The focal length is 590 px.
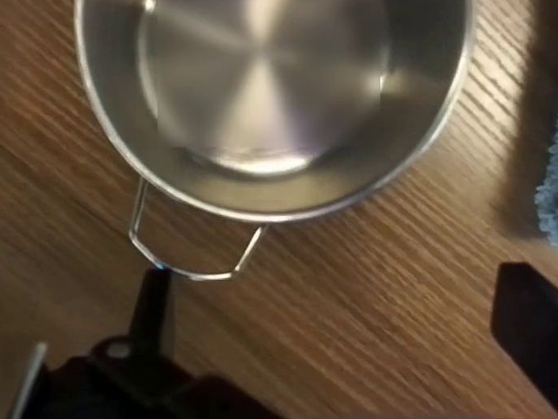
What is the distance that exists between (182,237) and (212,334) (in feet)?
0.129

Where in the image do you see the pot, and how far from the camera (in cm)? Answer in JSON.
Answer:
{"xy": [264, 65], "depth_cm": 20.5}

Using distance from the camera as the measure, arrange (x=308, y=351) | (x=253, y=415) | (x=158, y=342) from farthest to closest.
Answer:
(x=308, y=351) → (x=158, y=342) → (x=253, y=415)

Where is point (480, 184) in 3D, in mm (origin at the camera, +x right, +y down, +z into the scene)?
(72, -9, 218)

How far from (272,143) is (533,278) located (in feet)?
0.313

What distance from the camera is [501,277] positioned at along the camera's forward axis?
16.4 cm

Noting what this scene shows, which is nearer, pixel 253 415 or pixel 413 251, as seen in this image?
pixel 253 415

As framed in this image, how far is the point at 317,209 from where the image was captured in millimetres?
164

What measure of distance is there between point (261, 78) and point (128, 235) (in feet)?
0.245

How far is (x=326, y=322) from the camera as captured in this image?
0.225m

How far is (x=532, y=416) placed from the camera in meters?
0.234

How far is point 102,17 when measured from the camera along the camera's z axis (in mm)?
173

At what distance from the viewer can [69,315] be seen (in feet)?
0.722

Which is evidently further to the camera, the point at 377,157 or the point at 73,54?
the point at 73,54

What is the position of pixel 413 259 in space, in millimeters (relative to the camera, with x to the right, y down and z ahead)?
(49, 18, 222)

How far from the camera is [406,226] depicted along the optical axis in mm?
220

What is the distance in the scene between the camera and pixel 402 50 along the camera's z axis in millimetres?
195

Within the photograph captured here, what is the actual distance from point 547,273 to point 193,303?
0.430ft
